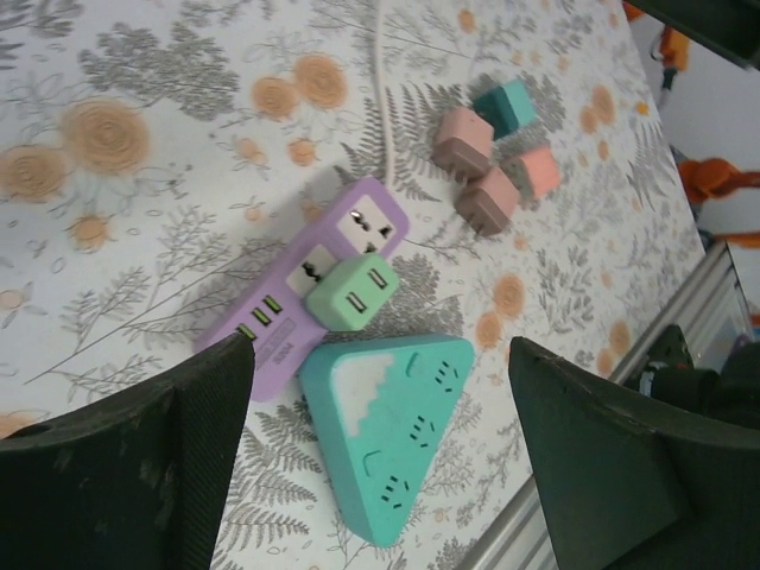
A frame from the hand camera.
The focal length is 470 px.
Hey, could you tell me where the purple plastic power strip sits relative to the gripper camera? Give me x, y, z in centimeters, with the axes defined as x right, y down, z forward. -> (-0.8, -4.1, 30.4)
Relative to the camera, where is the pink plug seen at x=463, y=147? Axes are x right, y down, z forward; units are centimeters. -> (7.0, -10.9, 36.6)
